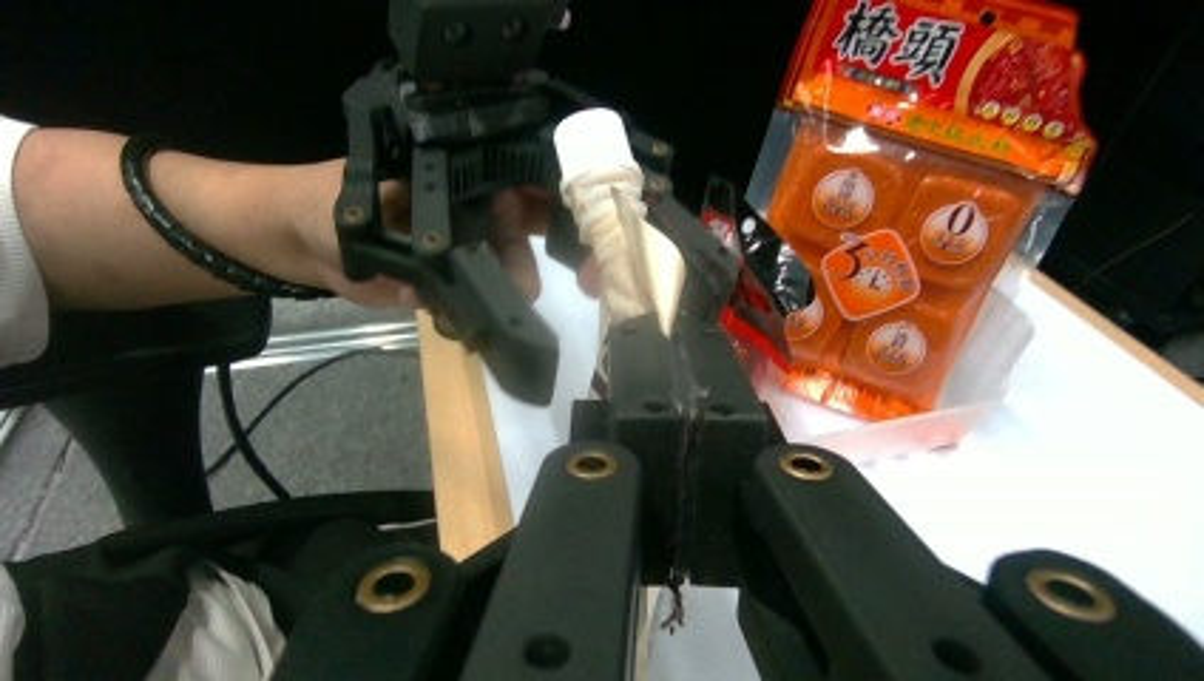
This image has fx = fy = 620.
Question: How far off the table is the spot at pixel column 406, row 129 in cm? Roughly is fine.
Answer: 24

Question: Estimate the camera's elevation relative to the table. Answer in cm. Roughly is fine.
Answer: 31

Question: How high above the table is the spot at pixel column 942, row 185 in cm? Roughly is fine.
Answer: 15

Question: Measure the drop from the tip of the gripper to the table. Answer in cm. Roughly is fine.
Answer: 23

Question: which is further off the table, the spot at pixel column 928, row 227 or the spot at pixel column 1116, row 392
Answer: spot at pixel column 928, row 227

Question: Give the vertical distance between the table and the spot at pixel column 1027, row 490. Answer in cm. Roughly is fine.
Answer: 0

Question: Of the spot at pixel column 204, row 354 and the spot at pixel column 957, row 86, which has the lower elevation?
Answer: spot at pixel column 204, row 354

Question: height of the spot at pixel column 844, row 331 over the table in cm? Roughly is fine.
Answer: 6

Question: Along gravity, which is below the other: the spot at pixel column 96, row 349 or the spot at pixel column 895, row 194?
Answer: spot at pixel column 96, row 349

